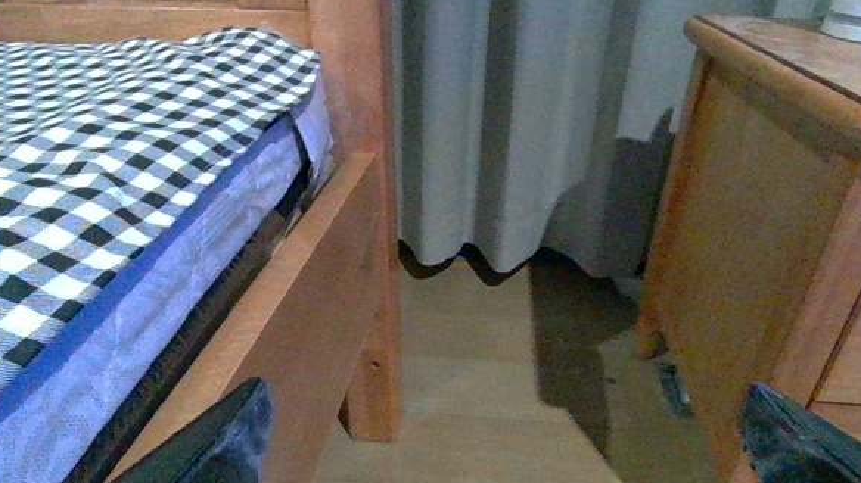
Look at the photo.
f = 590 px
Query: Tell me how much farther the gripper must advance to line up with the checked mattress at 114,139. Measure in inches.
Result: About 7.8 inches along the axis.
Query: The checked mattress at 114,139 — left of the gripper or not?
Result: yes
